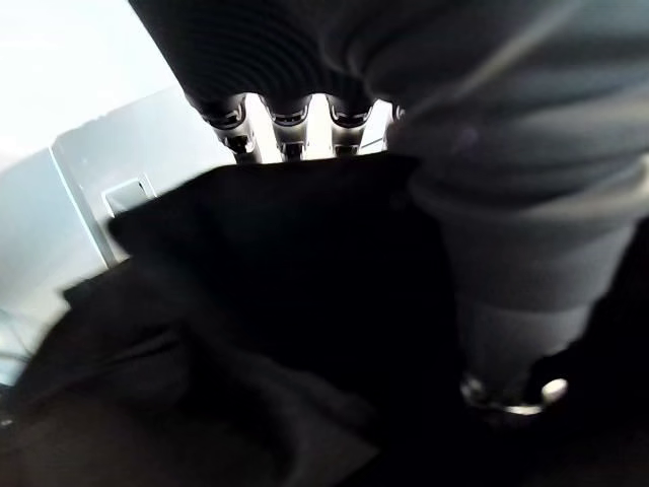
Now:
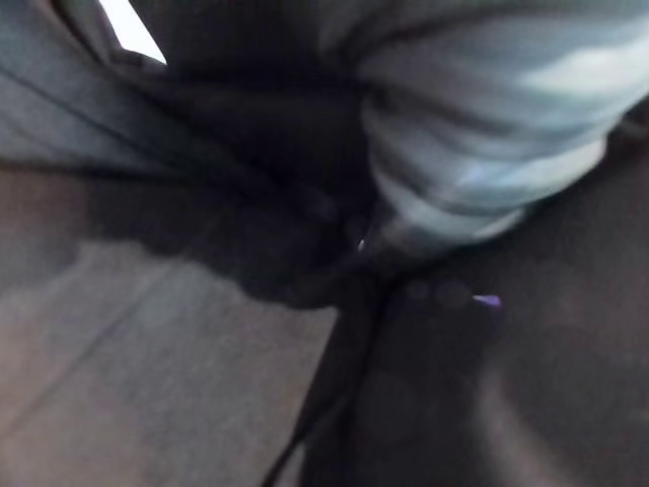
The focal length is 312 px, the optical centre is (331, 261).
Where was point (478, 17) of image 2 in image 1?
on the gripper
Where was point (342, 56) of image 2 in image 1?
on the gripper
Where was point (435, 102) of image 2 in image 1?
moved
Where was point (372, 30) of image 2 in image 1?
on the gripper
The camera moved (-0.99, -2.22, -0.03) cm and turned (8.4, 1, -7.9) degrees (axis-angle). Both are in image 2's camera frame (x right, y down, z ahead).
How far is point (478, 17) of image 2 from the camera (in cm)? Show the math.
Match in image 1: it moves with the camera, so can't triangulate
Depth by eye ≈ 6.0 cm
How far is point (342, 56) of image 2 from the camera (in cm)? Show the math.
Match in image 1: it moves with the camera, so can't triangulate
Depth by eye ≈ 7.8 cm
